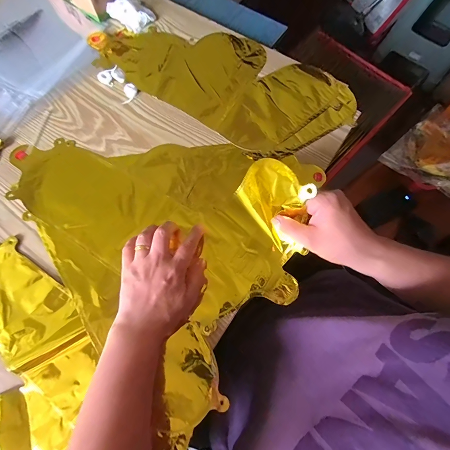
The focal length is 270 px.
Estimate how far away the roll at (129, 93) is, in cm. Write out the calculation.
Endpoints: (127, 83), (127, 103)
Physical size: about 3.5 cm
Size in pixels = 103 - 83 = 20 px
Depth = focal length * physical size / size in pixels = 270 * 3.5 / 20 = 47.2 cm
